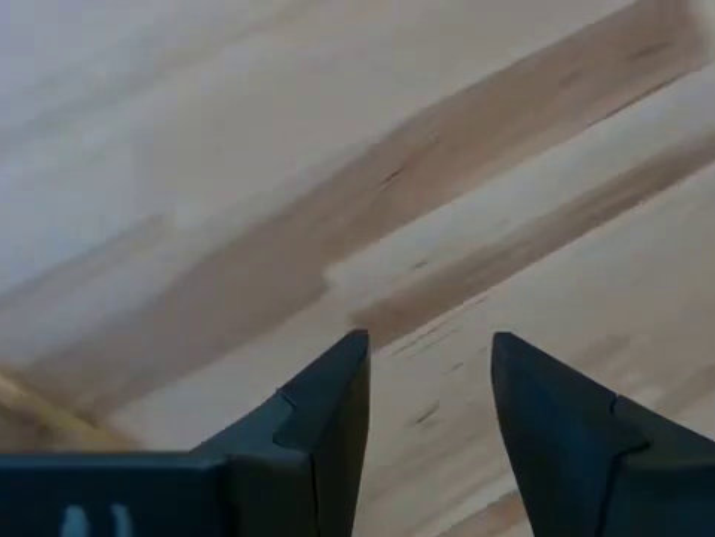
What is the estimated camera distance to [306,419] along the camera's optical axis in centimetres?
6.6

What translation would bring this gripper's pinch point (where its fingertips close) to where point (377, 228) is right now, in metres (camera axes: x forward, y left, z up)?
(0.116, 0.009, 0.038)

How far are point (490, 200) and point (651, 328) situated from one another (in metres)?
0.105

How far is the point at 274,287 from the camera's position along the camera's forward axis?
0.727ft

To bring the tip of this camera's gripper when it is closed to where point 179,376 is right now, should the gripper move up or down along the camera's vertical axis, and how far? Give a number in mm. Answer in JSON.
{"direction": "down", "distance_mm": 28}

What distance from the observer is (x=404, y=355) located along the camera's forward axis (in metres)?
0.224

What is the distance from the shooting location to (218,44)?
0.725 feet

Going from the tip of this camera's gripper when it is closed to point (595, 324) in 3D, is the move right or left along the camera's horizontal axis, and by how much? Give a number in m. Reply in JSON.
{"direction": "right", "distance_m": 0.099}

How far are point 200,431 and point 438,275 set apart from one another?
12.8 centimetres

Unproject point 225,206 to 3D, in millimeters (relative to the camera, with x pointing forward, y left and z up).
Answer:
(221, 58, 28)

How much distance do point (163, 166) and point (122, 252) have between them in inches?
1.64

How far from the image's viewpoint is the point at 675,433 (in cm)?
6.0

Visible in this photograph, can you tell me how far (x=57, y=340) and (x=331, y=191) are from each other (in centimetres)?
13.5

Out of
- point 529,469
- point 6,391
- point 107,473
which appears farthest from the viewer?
point 6,391

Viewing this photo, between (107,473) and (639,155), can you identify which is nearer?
(107,473)

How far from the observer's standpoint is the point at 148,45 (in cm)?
21.9

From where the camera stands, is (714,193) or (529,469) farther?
(714,193)

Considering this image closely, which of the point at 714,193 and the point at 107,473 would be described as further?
the point at 714,193

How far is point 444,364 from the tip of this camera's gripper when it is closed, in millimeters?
122

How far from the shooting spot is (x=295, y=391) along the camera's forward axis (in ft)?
0.246

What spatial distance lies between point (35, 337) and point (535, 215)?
23.1 centimetres

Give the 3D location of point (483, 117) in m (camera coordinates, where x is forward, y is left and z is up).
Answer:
(0.228, -0.061, 0.073)

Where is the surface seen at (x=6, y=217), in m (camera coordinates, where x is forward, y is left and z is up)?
(0.215, 0.148, 0.022)

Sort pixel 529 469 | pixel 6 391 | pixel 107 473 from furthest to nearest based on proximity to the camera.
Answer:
pixel 6 391 > pixel 529 469 > pixel 107 473

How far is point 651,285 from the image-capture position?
0.232m

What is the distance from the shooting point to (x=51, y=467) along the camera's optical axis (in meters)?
0.035
